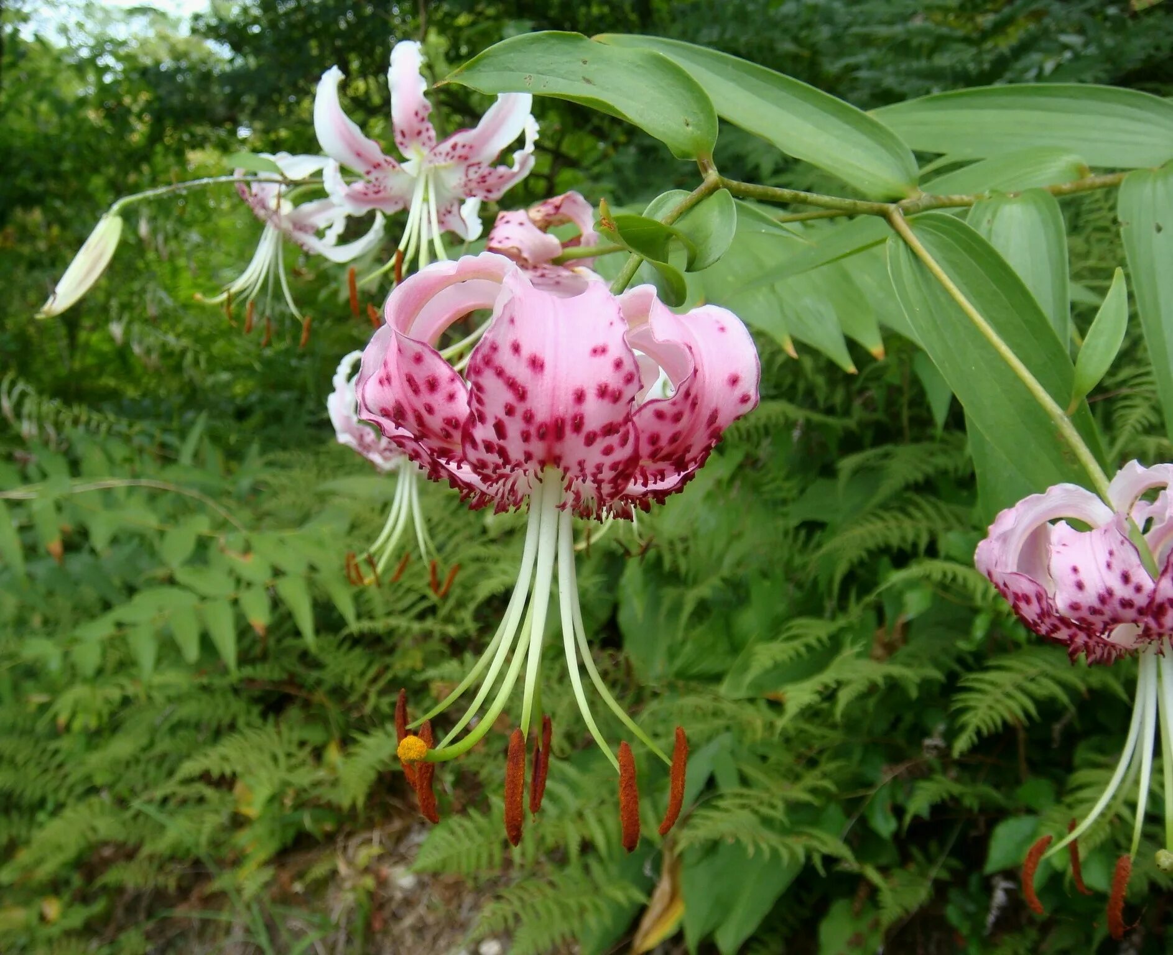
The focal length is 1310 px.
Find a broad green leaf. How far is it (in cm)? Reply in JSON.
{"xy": [794, 116], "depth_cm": 32.4}
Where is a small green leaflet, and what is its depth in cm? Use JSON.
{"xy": [1101, 341], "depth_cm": 28.4}
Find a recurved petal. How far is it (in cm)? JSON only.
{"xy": [553, 395], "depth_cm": 24.9}
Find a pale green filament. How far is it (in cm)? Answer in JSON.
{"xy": [570, 630], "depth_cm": 29.6}
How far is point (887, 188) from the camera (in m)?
0.33
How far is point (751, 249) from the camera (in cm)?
43.4
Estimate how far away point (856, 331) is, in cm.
43.7
